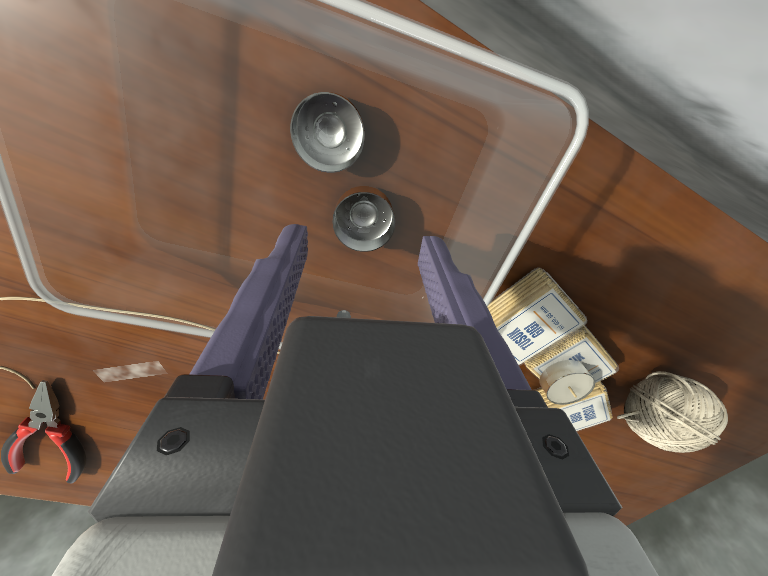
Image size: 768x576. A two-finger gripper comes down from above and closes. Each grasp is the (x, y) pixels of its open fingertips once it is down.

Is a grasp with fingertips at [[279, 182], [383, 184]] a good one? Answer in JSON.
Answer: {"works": false, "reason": "slips"}

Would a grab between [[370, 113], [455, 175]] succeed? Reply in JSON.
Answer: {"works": false, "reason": "misses"}

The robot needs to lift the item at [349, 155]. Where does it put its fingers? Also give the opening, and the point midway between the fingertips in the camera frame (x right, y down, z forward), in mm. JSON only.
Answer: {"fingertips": [[279, 94], [373, 166]], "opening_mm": 61, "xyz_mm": [-31, -87, 180]}

